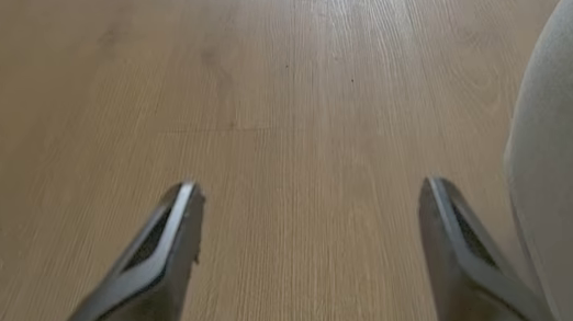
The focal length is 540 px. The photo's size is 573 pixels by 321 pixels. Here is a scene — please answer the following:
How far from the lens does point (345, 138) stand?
2.123ft

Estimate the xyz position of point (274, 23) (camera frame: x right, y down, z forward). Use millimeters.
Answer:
(-17, -210, 818)

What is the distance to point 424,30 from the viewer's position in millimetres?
773

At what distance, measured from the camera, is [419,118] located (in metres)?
0.656

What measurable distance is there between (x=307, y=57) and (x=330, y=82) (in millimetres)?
65

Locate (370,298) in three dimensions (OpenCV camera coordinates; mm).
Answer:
(78, 126, 511)

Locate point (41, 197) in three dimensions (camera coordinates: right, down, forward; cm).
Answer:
(-27.7, 4.1, 63.1)

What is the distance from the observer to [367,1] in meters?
0.833

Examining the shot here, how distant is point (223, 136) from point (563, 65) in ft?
1.379

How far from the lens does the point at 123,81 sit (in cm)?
75.4

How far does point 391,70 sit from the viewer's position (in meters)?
0.719

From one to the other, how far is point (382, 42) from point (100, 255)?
46.1 centimetres

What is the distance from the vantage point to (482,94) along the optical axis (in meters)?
0.675

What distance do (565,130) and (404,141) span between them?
308 millimetres

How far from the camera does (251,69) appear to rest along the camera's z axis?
749mm

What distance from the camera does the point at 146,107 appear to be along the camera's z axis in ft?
2.344
